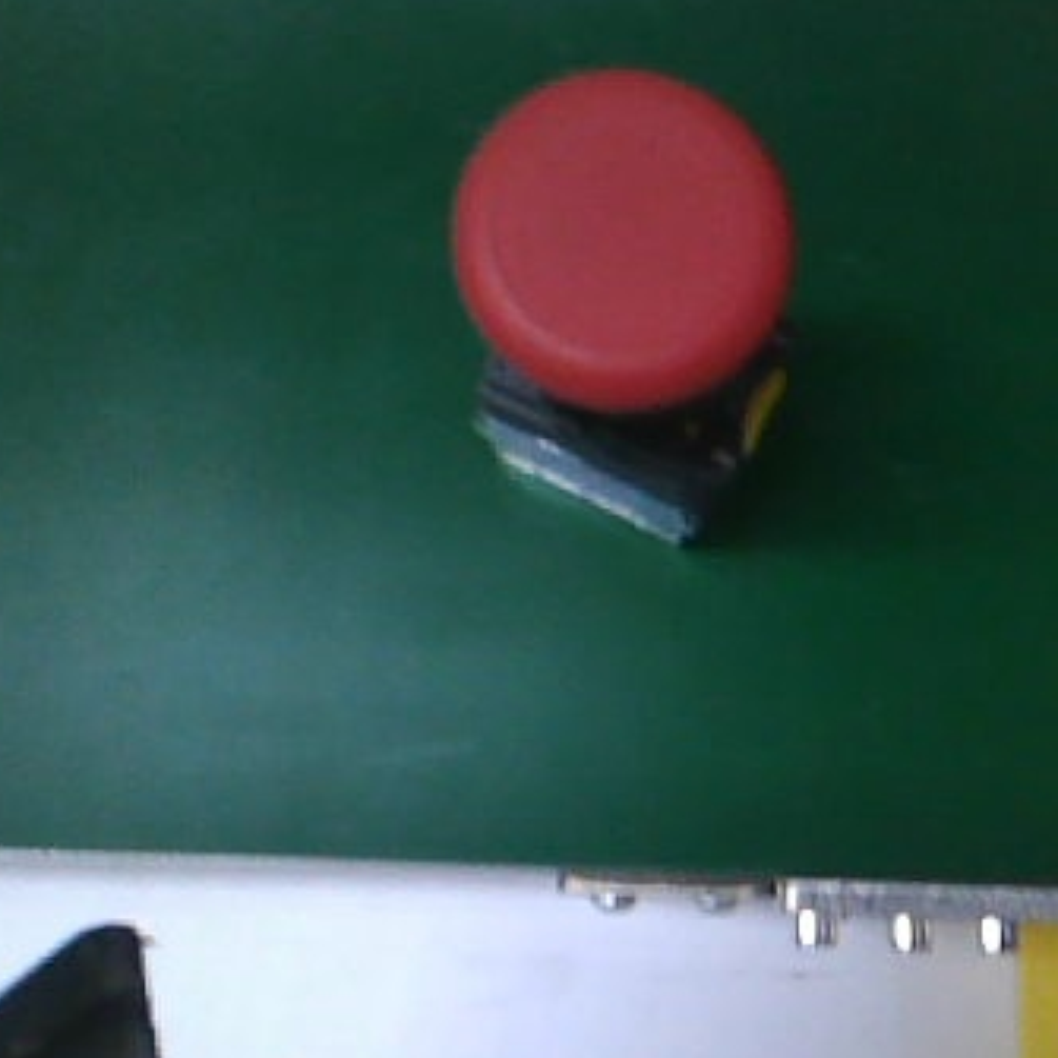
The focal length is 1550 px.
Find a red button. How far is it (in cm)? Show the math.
Pixel: (620, 238)
Endpoints: (622, 71), (622, 412)
Apparent size = 412 - 71 = 341 px
Real size ≈ 3.9 cm
Distance from the camera = focal length * real size / apparent size = 1550 * 3.9 / 341 = 17.7 cm
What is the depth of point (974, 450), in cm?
24.8
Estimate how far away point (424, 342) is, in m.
0.249
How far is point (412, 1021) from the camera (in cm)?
29.8
